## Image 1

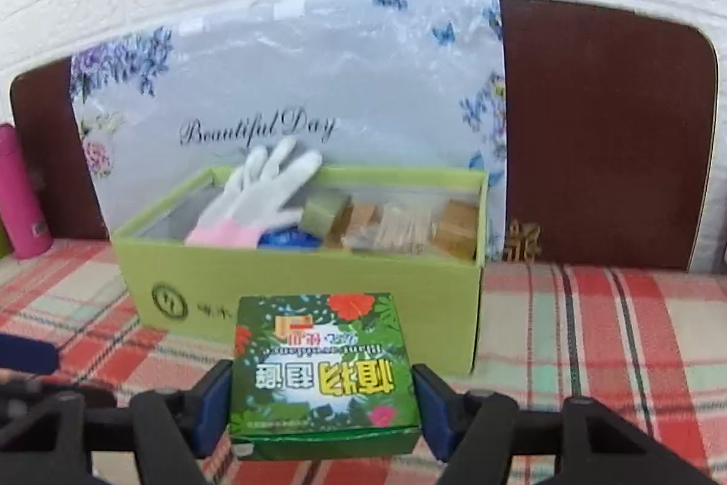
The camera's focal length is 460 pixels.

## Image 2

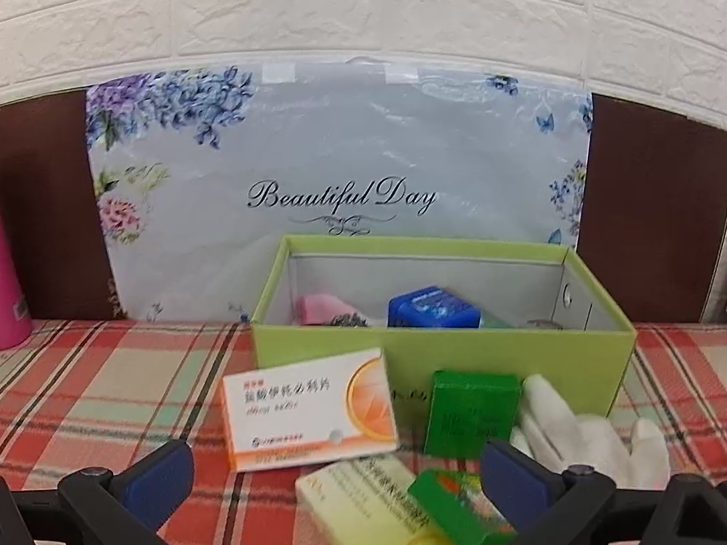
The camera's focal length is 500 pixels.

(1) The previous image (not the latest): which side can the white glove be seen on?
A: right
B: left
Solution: B
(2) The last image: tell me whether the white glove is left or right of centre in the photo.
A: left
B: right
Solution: B
